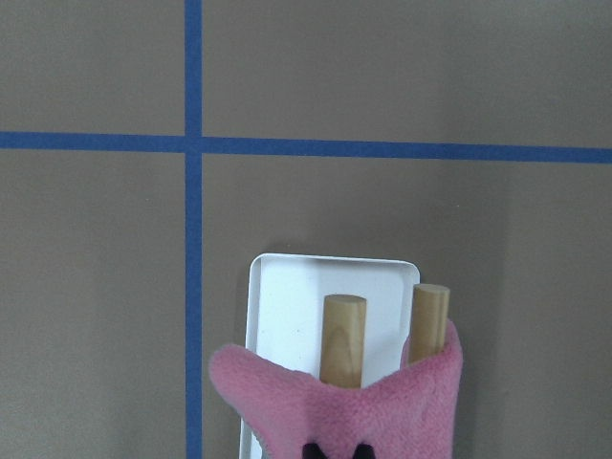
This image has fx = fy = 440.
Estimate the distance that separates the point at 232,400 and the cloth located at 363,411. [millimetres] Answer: 48 mm
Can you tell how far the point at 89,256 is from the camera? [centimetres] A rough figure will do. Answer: 27 cm
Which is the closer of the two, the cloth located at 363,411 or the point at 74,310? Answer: The cloth located at 363,411
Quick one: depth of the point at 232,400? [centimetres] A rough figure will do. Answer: 16 cm
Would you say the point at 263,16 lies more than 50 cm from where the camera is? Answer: No
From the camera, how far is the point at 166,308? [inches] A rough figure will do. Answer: 11 in
